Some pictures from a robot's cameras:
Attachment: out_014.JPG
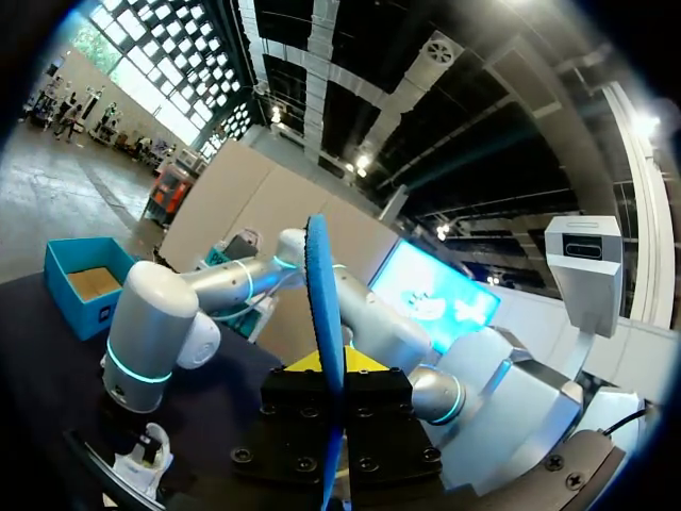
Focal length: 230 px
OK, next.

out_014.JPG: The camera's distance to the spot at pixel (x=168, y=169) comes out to 10.2 ft.
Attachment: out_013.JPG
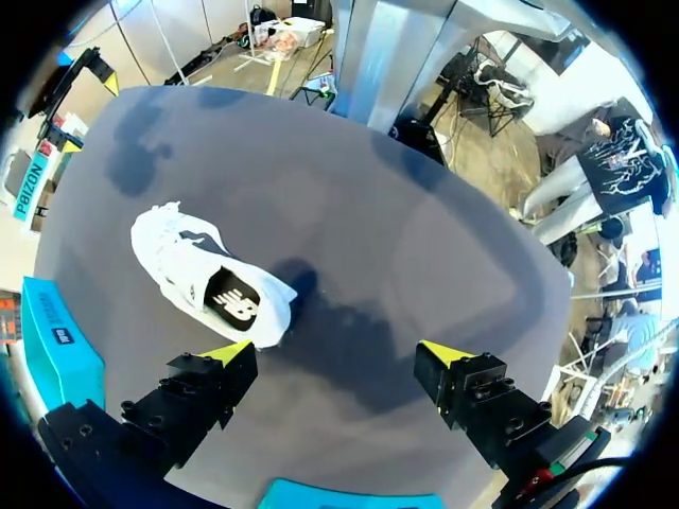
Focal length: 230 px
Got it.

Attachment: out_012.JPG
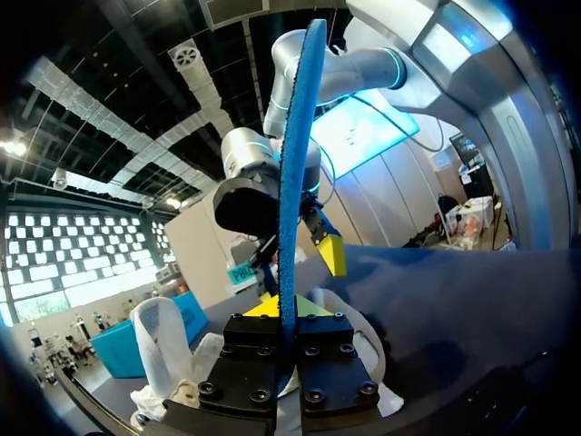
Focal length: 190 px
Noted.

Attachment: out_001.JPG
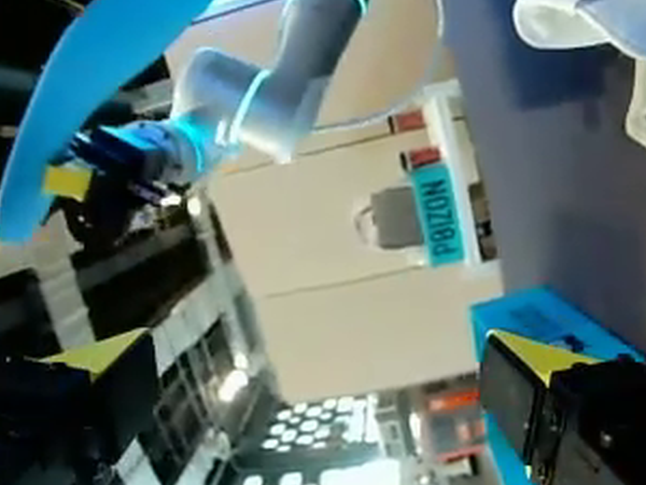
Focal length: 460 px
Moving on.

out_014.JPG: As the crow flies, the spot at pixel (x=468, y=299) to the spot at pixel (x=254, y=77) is 26.9 ft.
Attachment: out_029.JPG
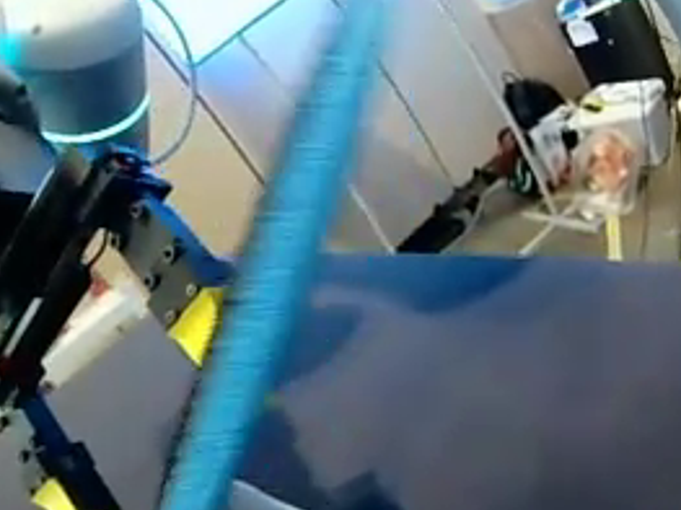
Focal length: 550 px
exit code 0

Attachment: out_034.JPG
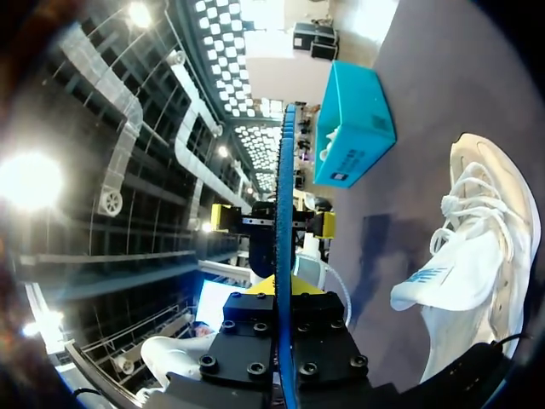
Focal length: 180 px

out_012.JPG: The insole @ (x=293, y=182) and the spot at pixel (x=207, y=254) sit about 8.6 ft from each other.
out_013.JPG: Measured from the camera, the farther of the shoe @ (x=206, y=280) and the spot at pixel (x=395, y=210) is the spot at pixel (x=395, y=210).
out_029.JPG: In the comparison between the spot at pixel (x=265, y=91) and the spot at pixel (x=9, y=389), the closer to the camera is the spot at pixel (x=9, y=389).
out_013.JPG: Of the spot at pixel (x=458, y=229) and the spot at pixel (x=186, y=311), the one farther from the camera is the spot at pixel (x=458, y=229).
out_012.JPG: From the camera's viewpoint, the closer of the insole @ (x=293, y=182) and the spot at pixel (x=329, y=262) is the insole @ (x=293, y=182).
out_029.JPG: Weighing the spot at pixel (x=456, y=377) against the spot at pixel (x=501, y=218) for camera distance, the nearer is the spot at pixel (x=456, y=377).
